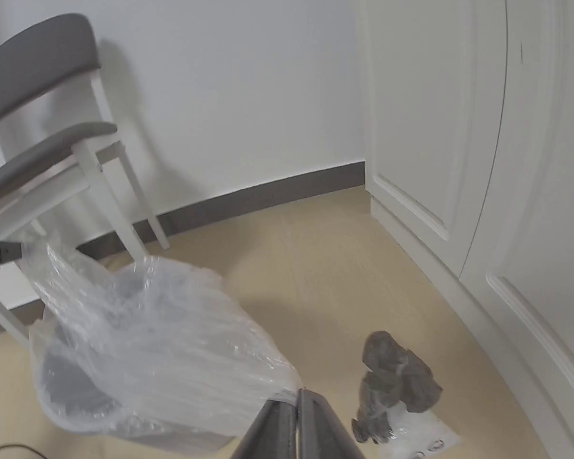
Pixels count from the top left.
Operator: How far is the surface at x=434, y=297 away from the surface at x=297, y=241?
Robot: ~38.8cm
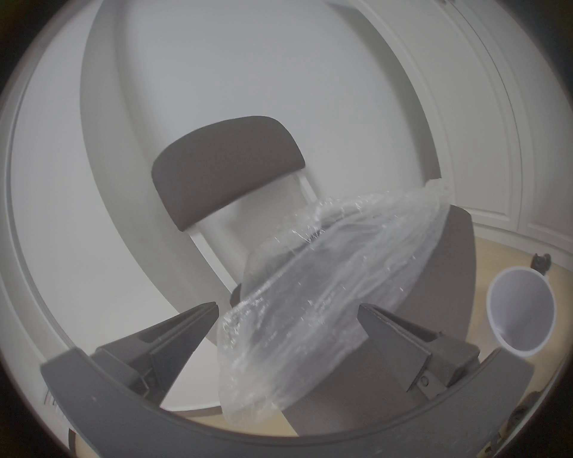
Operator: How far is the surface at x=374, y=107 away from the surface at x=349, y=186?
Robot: ~45.6cm
